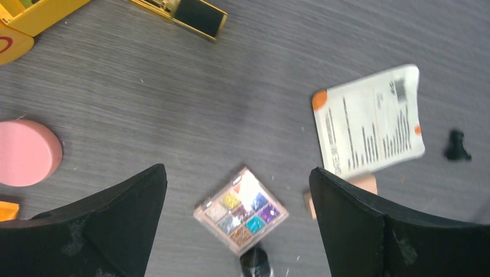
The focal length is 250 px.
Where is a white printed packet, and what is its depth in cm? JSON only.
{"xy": [364, 109], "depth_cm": 24.9}
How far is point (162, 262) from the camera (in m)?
0.263
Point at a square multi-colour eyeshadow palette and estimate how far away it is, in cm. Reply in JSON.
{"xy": [242, 213], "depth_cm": 25.5}
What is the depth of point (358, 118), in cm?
25.1
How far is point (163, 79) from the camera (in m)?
0.215
